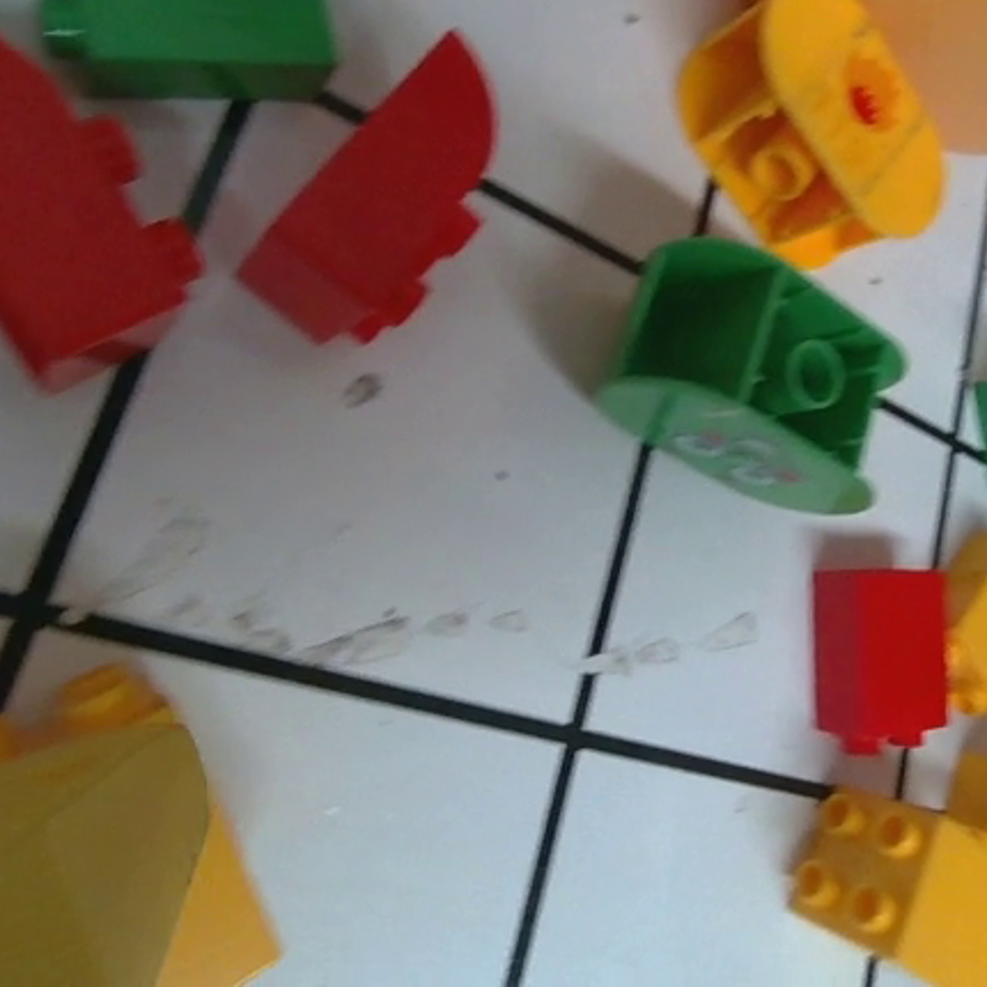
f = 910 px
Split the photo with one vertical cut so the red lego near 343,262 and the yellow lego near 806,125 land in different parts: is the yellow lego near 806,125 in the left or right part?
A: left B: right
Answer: B: right
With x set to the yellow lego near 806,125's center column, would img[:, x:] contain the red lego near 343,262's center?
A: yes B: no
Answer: B: no
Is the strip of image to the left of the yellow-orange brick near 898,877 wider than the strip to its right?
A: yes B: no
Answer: A: yes
